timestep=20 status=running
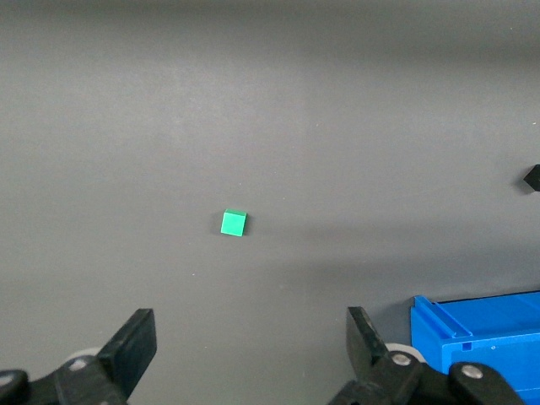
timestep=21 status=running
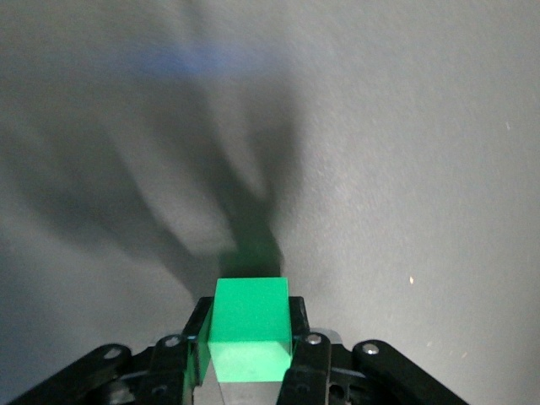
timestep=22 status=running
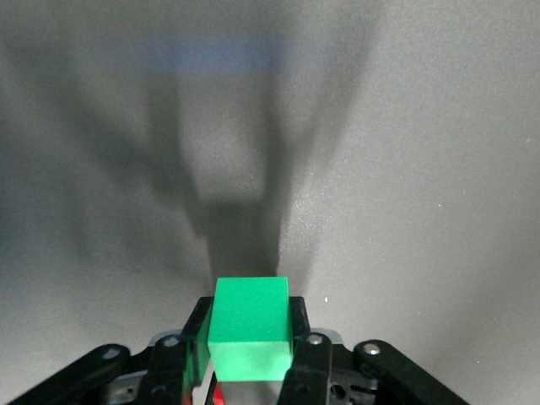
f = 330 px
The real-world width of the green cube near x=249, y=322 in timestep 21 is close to 3.3 centimeters.
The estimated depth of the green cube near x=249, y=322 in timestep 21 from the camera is 13.6 centimeters.
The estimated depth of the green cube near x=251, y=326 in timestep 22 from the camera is 13.5 centimeters.
